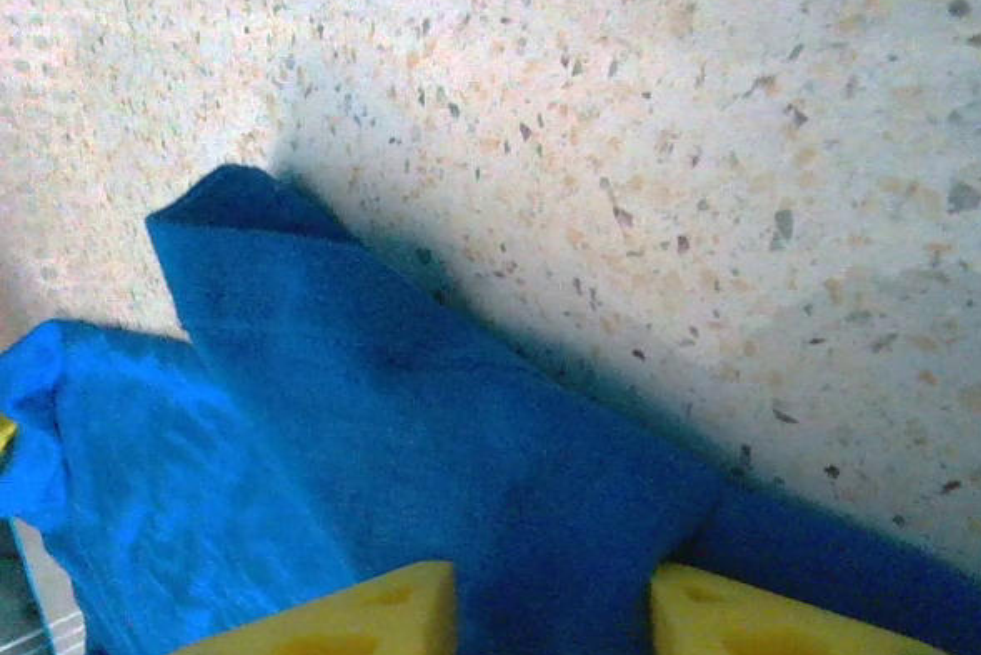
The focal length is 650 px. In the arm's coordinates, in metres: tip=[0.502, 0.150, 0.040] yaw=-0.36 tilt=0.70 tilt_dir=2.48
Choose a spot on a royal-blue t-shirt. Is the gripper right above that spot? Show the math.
Royal-blue t-shirt: pixel (500, 477)
Where the gripper would land: (545, 592)
Offset right in the image ≈ -0.009 m
Offset up in the image ≈ 0.016 m
Image right, in the arm's axes = (cos(yaw), sin(yaw)) = (cos(-0.36), sin(-0.36)) = (0.936, -0.352)
Image up, in the arm's axes = (-sin(yaw), cos(yaw)) = (0.352, 0.936)
Move = offset right × image right + offset up × image up = -0.009 × (0.936, -0.352) + 0.016 × (0.352, 0.936) = (-0.003, 0.018) m
Goal = tip + move = (0.502, 0.150) + (-0.003, 0.018) = (0.499, 0.168) m
Length of the move = √((-0.003)² + 0.018²) = 0.018 m
Lined up (within 0.02 m)? 0.018 < 0.02, so yes
